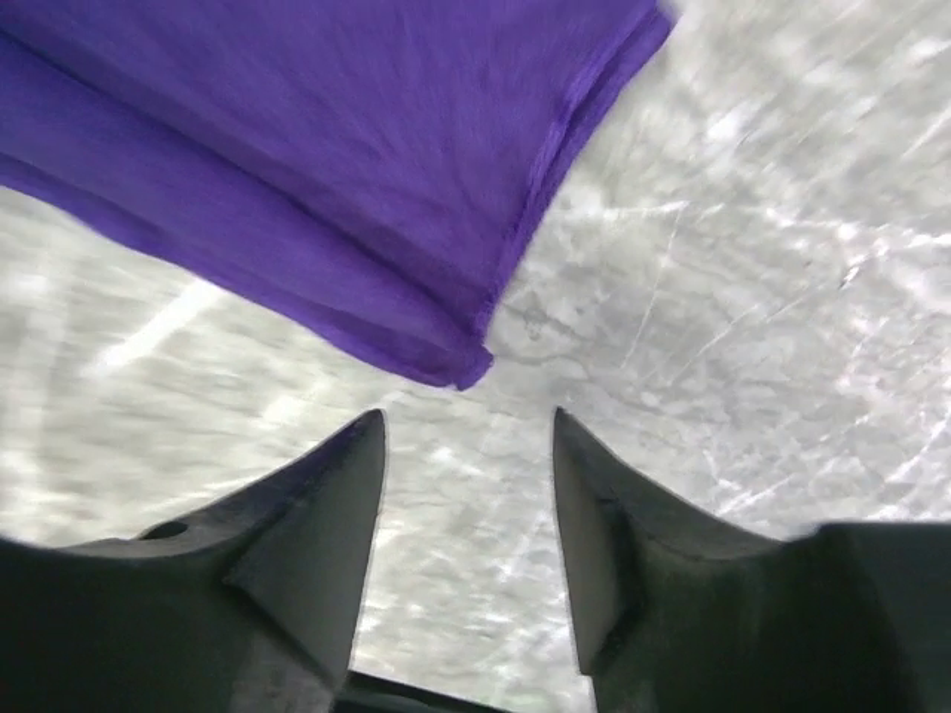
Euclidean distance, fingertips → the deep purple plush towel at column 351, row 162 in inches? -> 3.9
